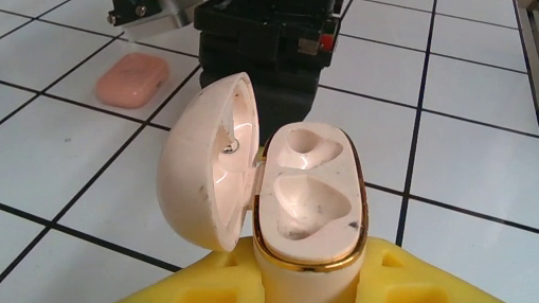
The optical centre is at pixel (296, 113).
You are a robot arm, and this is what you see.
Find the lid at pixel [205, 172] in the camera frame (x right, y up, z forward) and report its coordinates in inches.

(-0.6, -0.4, 2.9)

